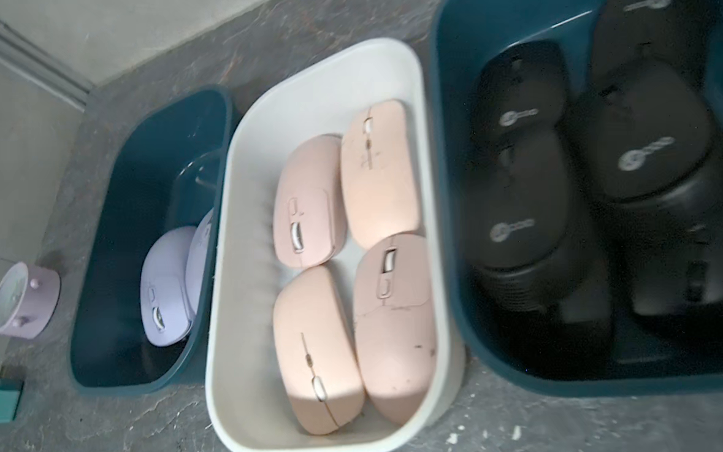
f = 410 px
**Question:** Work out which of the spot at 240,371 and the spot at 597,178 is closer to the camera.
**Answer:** The spot at 597,178

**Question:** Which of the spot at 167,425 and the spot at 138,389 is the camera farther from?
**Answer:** The spot at 167,425

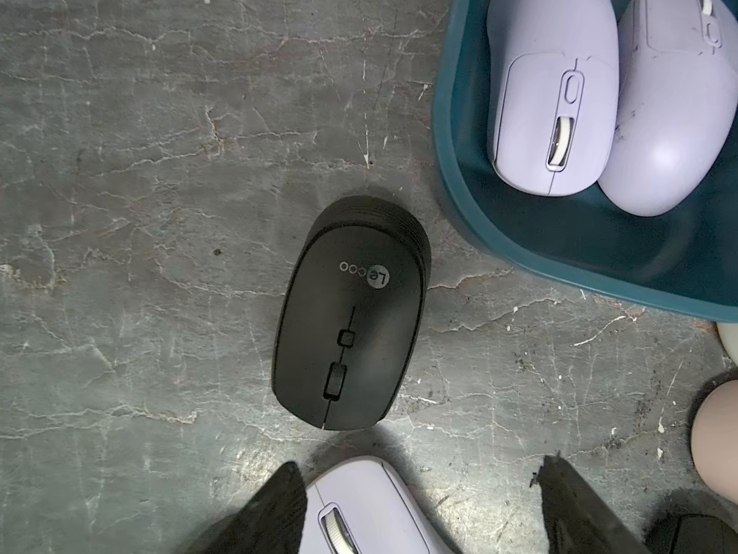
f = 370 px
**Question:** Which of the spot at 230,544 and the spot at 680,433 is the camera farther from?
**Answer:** The spot at 680,433

